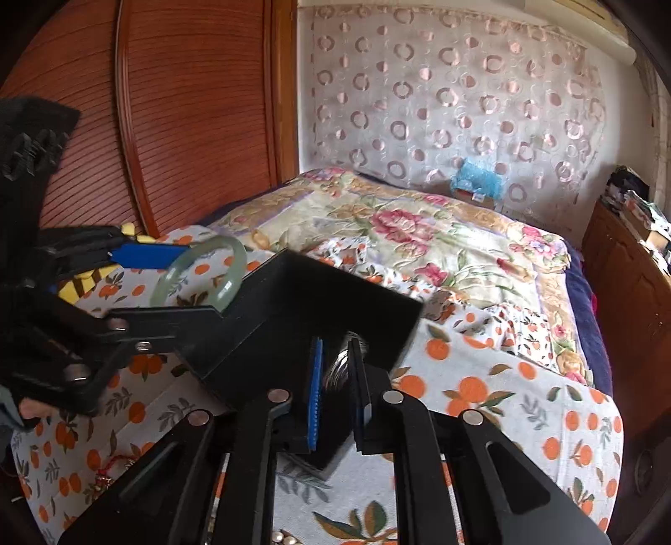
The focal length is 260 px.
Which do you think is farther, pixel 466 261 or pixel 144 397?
pixel 466 261

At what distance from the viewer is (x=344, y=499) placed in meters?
0.119

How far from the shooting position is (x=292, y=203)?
1012 millimetres

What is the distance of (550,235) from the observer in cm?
91.3

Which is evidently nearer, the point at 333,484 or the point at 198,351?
the point at 333,484

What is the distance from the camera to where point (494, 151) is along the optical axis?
1.386 m

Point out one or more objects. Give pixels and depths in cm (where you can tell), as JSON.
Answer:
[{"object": "red-gold trinket", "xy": [109, 478]}, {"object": "box wall", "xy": [302, 302], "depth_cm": 23.3}, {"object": "wooden wardrobe", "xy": [189, 105], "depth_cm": 65.9}, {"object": "bangle", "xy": [235, 268]}]

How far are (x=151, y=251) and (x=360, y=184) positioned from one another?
4.041 ft

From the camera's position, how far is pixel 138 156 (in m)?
0.581

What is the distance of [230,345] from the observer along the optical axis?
19.5cm

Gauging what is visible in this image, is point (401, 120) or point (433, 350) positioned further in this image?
point (401, 120)

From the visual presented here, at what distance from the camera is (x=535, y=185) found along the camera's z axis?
130.3 cm

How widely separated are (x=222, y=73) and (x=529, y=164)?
73.90 inches

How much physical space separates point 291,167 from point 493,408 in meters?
2.311

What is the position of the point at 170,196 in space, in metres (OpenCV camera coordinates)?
(-0.598, -0.315, 0.766)

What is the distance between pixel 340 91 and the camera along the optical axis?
1610 millimetres

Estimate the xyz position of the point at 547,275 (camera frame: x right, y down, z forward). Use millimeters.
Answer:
(820, -29, 740)

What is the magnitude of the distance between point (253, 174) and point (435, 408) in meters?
1.212
